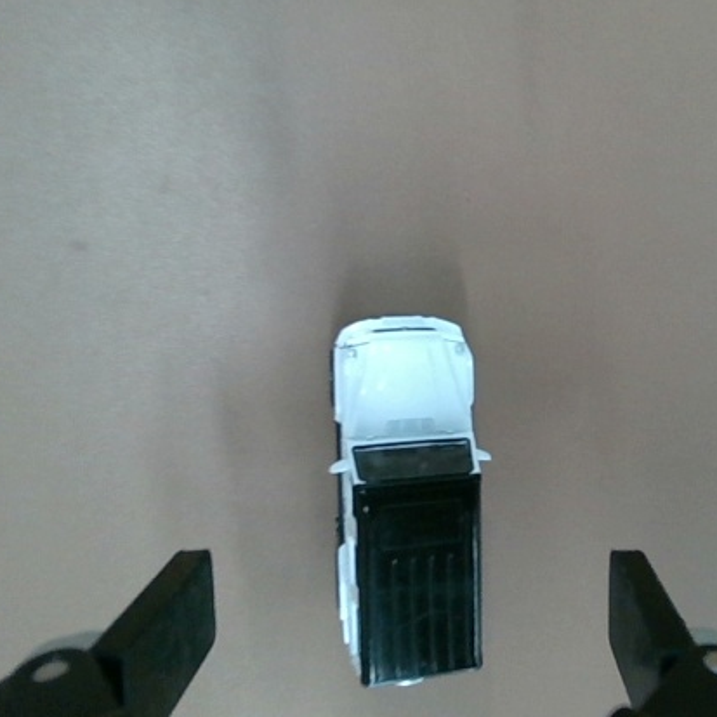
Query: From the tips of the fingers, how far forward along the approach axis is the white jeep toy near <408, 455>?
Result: 0.056 meters
